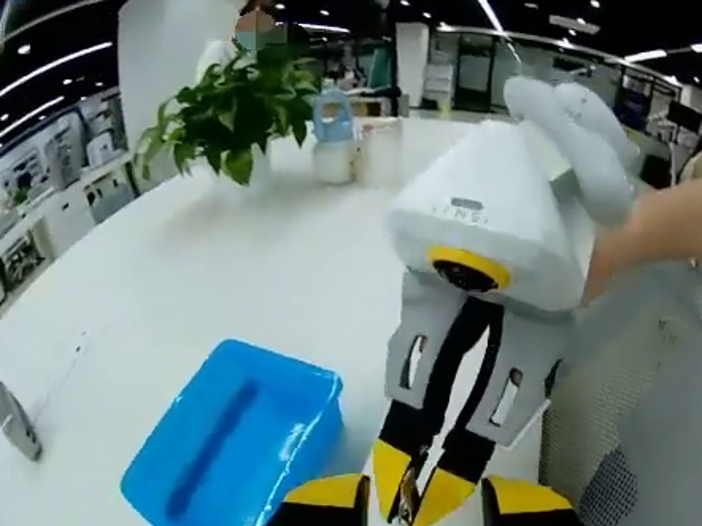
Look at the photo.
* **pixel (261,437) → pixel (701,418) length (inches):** 13
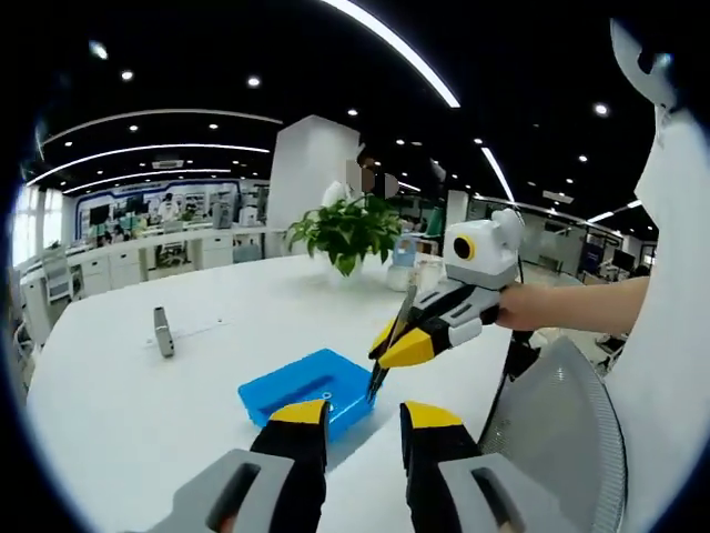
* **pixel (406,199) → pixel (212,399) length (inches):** 198
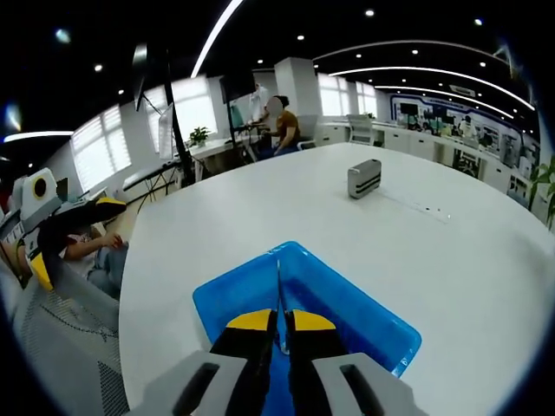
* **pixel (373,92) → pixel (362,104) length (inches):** 35
